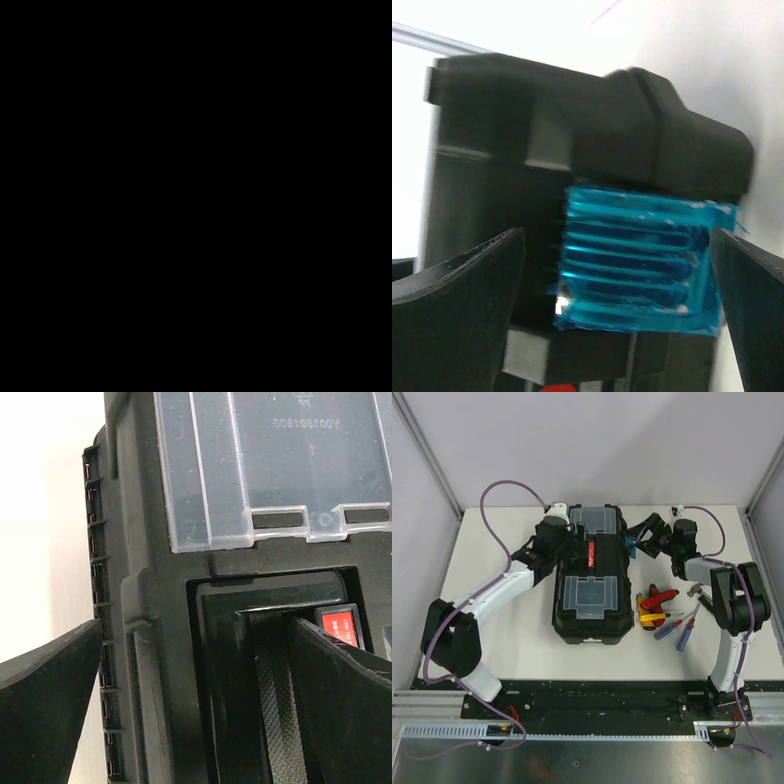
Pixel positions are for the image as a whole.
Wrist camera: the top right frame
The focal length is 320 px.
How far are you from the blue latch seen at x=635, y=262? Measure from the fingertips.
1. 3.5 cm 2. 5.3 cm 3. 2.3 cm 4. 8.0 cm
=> 3
